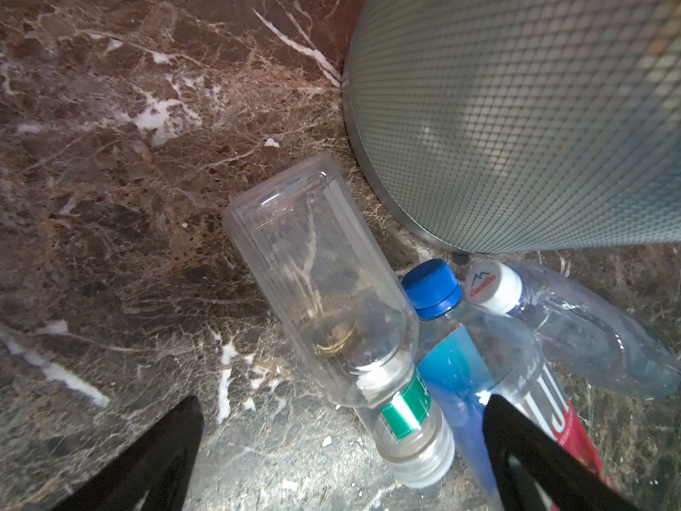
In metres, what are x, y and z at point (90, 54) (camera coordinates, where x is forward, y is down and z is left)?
(0.153, -0.102, 0.137)

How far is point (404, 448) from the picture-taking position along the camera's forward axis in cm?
14.7

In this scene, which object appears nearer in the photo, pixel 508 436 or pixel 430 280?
pixel 508 436

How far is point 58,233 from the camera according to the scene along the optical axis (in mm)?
141

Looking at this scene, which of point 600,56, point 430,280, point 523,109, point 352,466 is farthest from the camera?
point 352,466

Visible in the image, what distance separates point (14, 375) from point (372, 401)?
0.540 ft

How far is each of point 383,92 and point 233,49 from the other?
103 millimetres

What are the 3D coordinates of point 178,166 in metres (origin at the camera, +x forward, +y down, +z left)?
(0.162, -0.048, 0.093)

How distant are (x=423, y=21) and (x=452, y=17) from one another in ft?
0.050

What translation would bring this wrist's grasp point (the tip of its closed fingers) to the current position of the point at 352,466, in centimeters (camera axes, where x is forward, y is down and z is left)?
(8.4, 7.3, -0.8)

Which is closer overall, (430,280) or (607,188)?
(607,188)

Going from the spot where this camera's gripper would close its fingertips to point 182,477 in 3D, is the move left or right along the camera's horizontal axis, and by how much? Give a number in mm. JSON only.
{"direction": "left", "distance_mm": 45}

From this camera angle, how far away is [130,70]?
158 mm

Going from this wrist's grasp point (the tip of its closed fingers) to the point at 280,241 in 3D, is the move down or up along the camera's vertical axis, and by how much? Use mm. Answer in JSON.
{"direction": "up", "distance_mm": 54}

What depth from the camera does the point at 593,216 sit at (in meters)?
0.124

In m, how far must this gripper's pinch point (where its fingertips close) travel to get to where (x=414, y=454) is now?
0.078

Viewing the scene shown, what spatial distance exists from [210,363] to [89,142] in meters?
0.127

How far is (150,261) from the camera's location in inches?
6.05

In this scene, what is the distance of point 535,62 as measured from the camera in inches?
3.71

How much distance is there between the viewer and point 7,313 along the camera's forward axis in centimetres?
13.2

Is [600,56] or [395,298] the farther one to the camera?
[395,298]

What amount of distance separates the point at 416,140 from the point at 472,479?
0.723ft

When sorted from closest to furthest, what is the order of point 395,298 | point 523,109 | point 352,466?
1. point 523,109
2. point 395,298
3. point 352,466

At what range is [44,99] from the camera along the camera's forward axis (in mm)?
144

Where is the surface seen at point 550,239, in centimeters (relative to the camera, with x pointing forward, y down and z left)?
(16.2, -0.8, -11.8)

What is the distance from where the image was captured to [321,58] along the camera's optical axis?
20.0 centimetres

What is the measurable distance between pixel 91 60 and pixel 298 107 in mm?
114
